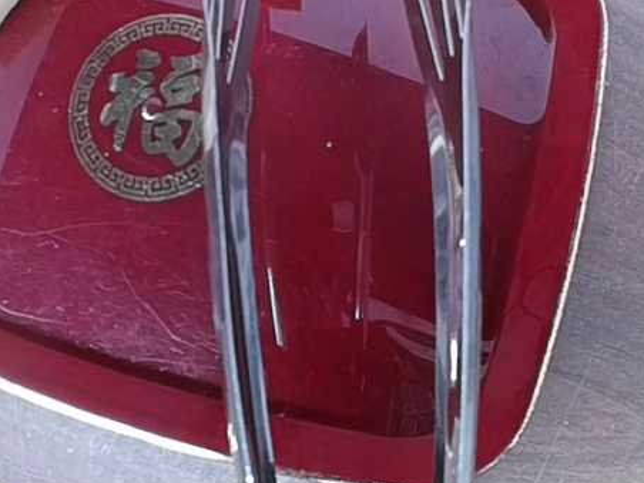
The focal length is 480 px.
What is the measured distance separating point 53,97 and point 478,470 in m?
0.161

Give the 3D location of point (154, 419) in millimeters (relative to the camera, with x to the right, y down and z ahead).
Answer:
(-44, 46, 116)

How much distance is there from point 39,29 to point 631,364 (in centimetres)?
22.4

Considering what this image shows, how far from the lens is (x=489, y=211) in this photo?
0.436ft

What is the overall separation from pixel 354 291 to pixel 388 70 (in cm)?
6.3

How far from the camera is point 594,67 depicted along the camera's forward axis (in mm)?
115

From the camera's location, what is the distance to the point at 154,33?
0.127m

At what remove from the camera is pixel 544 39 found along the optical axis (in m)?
0.133

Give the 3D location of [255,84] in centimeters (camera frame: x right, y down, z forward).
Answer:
(-1.9, -4.3, 12.9)

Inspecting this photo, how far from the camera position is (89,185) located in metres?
0.127

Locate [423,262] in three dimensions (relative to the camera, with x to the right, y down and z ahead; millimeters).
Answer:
(28, 6, 132)

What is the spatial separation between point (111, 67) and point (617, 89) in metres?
0.161

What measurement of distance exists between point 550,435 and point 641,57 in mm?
135

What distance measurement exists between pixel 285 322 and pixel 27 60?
0.375 feet

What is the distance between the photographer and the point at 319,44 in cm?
13.0

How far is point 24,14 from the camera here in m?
0.125

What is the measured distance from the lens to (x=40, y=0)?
0.410 ft

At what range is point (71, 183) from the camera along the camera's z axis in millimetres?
127
